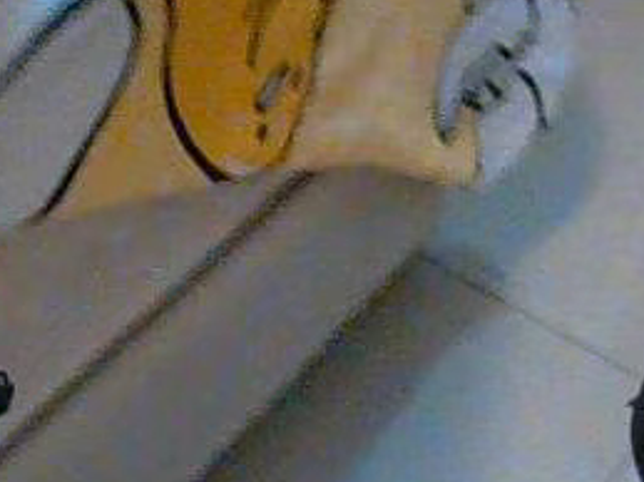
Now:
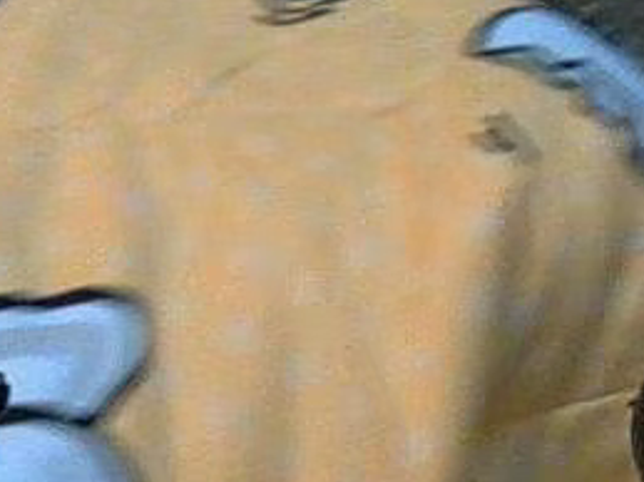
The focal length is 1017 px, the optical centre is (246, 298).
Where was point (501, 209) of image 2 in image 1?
out of view
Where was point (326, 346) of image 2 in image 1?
out of view
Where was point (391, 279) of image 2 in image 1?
out of view
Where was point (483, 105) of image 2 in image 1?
out of view
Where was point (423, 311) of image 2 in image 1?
out of view
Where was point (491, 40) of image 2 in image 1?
out of view
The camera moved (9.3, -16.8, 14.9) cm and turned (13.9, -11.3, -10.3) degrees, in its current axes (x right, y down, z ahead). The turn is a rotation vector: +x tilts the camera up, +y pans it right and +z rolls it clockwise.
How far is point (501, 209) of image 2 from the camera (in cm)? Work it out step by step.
Same point in image 1: out of view, so can't triangulate
Estimated depth: about 35.3 cm
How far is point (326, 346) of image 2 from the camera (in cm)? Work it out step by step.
Same point in image 1: out of view, so can't triangulate
Estimated depth: about 32.6 cm
